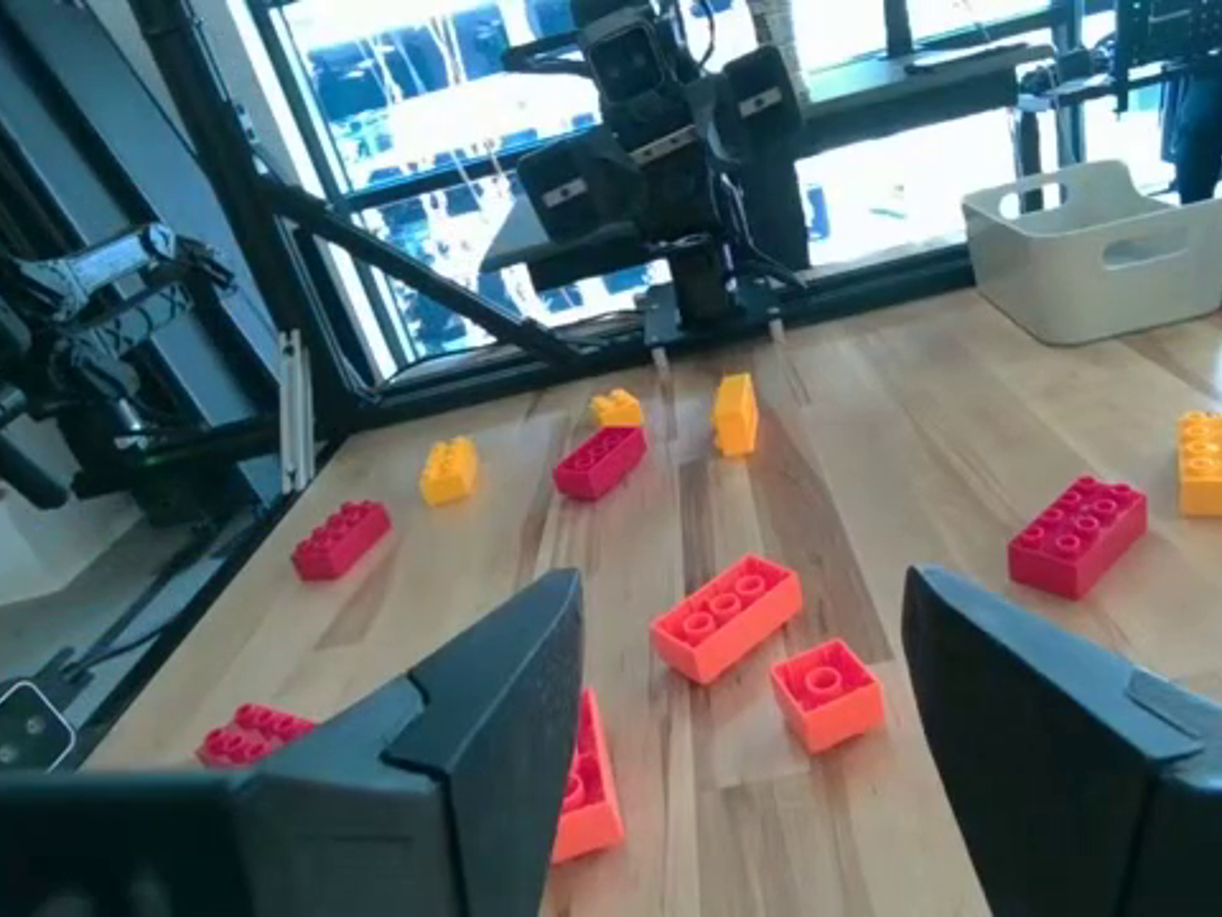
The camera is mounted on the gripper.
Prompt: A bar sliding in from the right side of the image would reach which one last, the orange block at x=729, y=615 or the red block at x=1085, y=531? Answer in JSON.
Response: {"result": "the orange block"}

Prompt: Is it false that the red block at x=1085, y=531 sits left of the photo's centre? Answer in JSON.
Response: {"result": "yes"}

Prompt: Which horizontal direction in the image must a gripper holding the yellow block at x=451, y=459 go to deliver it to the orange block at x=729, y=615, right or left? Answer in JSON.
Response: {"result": "right"}

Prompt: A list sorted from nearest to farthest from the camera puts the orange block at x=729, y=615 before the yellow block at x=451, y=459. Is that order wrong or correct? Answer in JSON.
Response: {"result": "correct"}

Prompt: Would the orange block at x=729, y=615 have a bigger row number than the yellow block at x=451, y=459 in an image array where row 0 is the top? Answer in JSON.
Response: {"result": "yes"}

